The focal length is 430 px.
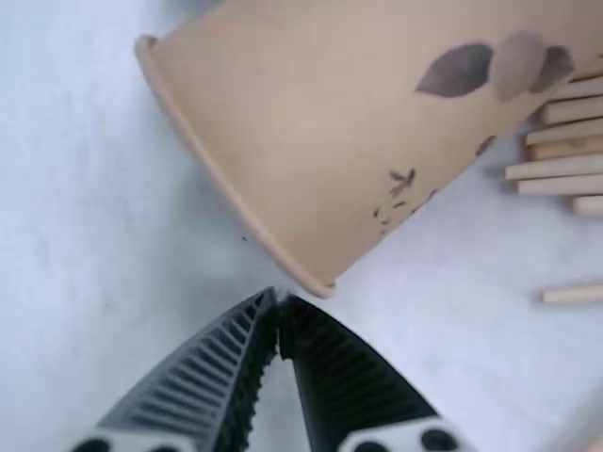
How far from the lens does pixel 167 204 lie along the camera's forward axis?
14.3 cm

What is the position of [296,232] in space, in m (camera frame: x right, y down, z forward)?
(0.001, 0.002, 0.083)

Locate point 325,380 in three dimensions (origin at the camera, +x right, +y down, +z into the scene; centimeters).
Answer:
(0.8, 3.6, 9.6)

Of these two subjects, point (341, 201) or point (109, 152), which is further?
point (109, 152)

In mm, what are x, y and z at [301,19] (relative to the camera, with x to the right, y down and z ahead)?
(2, -35, 75)

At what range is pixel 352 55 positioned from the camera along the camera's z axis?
75mm

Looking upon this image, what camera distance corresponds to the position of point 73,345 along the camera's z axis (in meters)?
0.149

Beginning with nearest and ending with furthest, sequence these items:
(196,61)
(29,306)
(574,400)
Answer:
1. (196,61)
2. (574,400)
3. (29,306)

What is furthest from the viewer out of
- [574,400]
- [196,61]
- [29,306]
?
[29,306]

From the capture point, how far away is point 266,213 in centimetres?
8.0

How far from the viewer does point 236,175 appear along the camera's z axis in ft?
0.253

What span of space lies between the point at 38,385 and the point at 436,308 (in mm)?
139

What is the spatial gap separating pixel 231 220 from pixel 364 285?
0.152ft

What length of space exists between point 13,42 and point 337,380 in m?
0.165

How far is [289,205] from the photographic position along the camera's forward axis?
80mm

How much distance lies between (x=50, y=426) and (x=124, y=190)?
87mm

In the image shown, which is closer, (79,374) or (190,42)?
(190,42)

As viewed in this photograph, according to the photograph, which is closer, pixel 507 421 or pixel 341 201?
pixel 341 201

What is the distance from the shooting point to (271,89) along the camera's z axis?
7.6 centimetres

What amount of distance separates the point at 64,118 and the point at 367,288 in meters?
0.120

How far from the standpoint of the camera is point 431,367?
4.79 inches

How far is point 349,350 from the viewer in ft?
0.332
